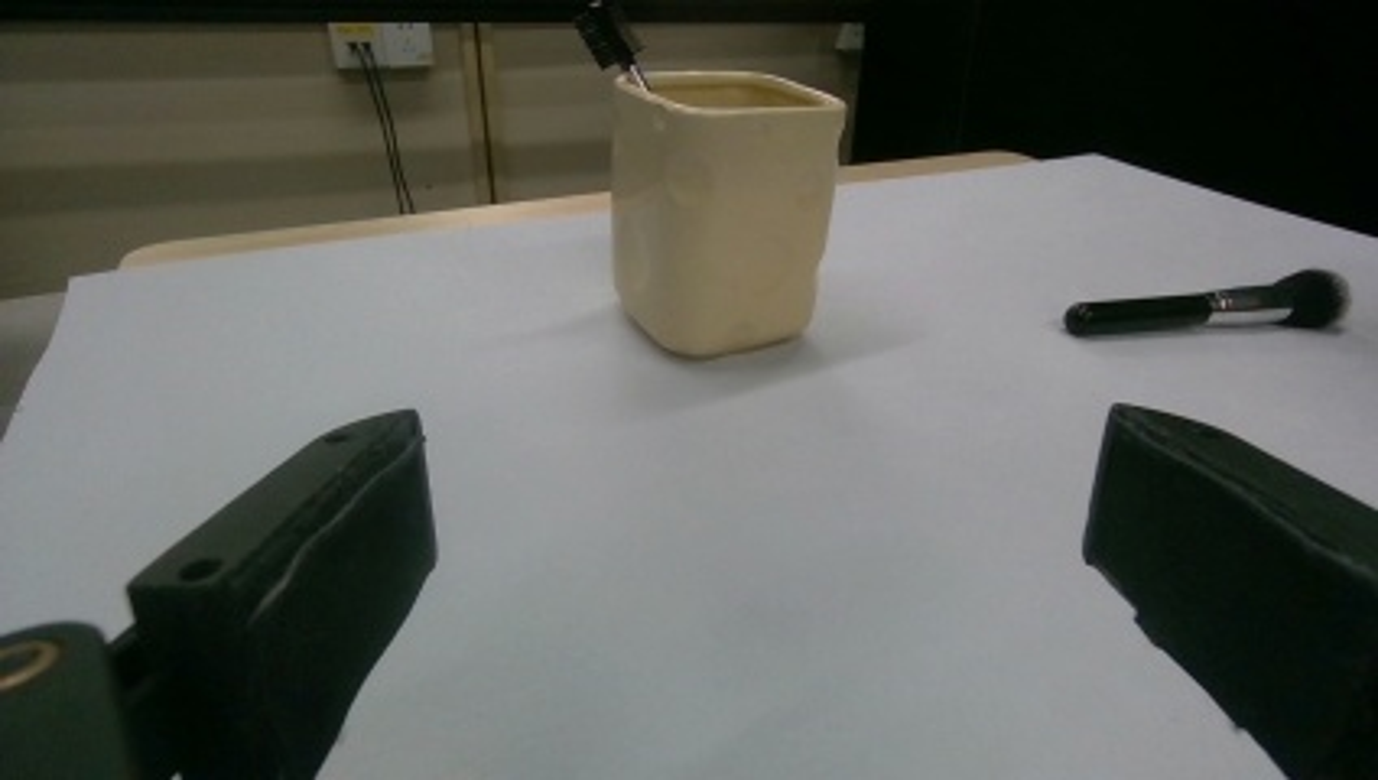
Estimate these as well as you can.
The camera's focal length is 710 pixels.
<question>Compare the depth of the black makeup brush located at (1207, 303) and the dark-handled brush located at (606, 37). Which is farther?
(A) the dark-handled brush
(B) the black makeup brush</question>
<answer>B</answer>
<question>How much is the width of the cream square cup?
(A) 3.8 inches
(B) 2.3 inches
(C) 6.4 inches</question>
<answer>A</answer>
